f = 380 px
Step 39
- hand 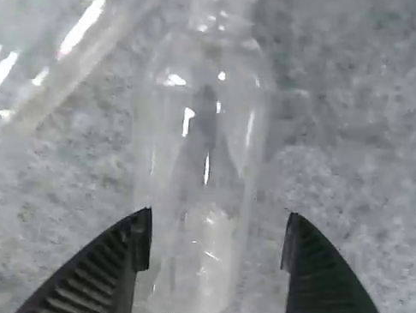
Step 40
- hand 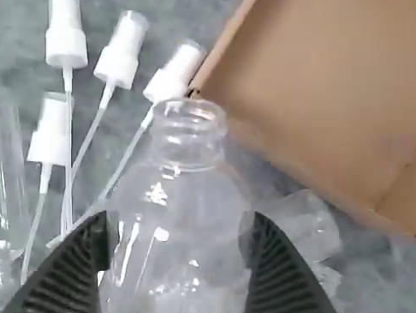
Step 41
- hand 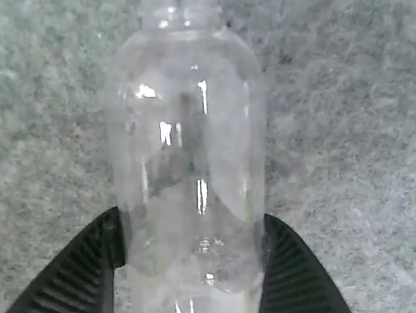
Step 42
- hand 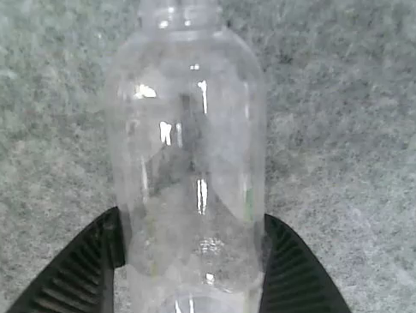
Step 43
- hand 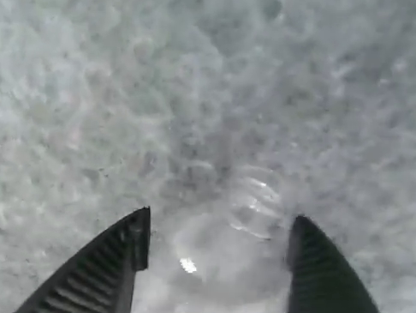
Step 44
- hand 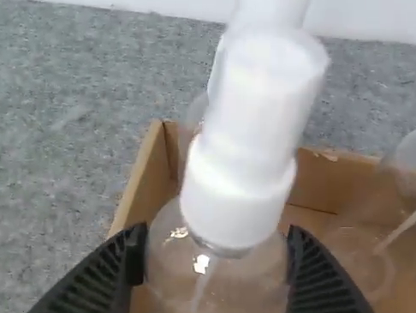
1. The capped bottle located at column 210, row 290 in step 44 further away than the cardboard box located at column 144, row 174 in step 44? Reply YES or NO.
NO
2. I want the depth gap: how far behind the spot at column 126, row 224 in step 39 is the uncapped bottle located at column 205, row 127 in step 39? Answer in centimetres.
about 2.9 cm
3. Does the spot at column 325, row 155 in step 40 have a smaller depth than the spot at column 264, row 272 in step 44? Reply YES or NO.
NO
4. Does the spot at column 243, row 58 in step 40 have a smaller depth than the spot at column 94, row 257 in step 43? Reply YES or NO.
NO
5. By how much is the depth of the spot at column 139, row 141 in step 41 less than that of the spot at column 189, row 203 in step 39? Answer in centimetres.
4.2 cm
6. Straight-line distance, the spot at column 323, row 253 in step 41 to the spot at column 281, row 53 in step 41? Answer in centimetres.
about 7.7 cm
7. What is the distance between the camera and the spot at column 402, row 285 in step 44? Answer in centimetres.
about 21.7 cm
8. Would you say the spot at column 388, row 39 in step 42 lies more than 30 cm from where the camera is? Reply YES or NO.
NO
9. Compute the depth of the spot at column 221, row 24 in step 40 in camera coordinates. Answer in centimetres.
about 25.3 cm
